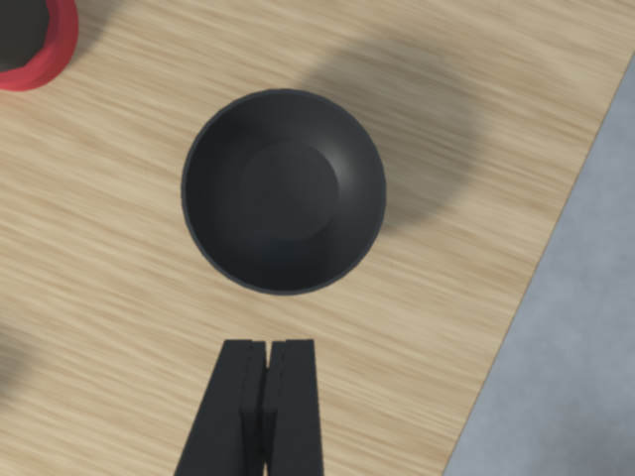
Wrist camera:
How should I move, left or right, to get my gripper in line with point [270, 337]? left
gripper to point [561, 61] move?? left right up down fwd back 6 inches to the right, 1 inch up and 12 inches forward
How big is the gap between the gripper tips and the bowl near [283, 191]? 11 inches
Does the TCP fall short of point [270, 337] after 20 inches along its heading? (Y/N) N
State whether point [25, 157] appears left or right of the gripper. left
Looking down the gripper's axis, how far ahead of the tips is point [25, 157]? 12 inches
